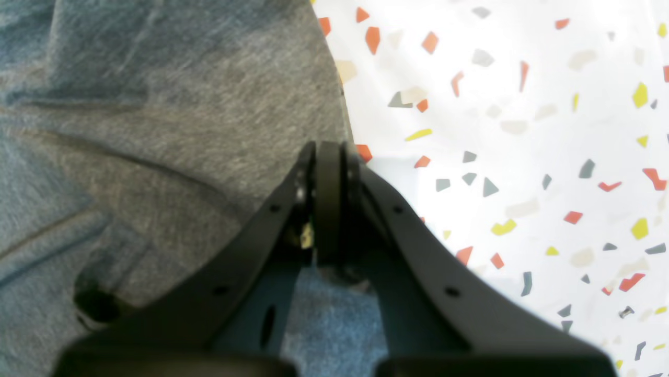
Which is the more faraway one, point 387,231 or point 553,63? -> point 553,63
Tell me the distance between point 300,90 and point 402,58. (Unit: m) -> approximately 0.052 m
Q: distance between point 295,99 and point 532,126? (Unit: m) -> approximately 0.118 m
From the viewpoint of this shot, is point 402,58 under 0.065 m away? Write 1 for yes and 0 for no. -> 0
